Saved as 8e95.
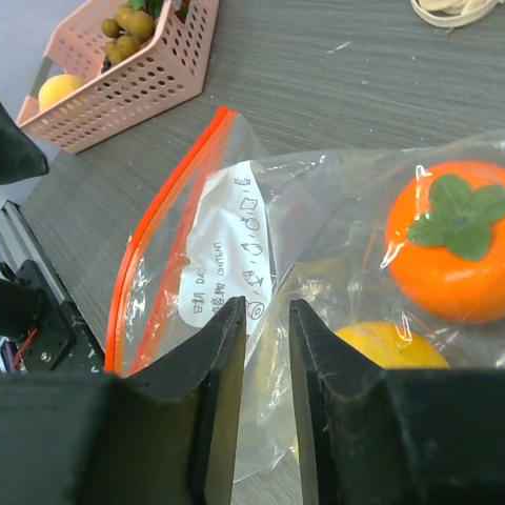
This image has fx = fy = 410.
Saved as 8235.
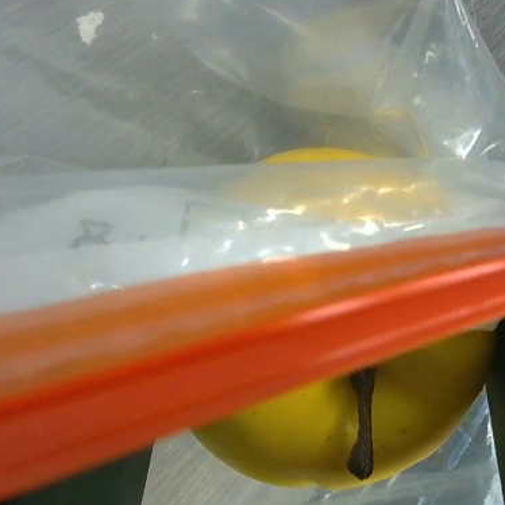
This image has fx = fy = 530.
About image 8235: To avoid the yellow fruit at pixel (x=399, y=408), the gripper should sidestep left.
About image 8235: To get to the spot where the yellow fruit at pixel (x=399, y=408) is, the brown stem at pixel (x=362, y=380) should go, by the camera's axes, 7 mm right, 7 mm down and 4 mm forward.
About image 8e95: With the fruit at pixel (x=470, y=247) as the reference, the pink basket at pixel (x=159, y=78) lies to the left in the picture.
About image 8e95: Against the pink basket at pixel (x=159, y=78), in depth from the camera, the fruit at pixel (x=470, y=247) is closer.
